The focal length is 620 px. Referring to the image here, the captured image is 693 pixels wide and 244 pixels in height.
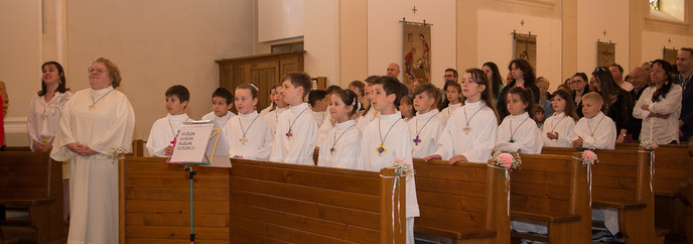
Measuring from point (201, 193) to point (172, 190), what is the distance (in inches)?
8.8

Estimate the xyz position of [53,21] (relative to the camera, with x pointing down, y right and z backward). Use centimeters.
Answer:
(-151, -440, -942)

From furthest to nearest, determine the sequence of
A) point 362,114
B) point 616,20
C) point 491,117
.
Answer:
point 616,20
point 362,114
point 491,117

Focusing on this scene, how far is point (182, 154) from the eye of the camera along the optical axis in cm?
422

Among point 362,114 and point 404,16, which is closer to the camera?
point 362,114

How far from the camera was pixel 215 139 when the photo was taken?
14.0 ft

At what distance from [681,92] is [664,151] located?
3.90 feet

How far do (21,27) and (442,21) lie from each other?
7341 mm

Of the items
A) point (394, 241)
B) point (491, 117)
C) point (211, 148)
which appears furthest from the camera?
point (491, 117)

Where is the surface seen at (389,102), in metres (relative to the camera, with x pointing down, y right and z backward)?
(-0.14, 0.32, -4.58)

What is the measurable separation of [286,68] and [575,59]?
693 centimetres

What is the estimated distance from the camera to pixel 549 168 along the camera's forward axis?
15.8 ft

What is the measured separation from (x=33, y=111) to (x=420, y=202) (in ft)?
15.3

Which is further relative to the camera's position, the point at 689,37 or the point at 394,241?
the point at 689,37

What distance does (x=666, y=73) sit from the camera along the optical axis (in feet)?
23.3

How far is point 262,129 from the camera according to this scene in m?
5.47

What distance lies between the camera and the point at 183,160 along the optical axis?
4.17m

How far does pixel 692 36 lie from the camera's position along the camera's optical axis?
1662 cm

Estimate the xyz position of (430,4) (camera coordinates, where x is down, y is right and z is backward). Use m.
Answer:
(-2.28, 1.63, -12.06)

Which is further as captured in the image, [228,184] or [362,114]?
[362,114]

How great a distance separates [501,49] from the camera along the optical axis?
1324 cm

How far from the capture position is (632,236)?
5362 mm

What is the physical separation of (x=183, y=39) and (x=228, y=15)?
1.11 meters
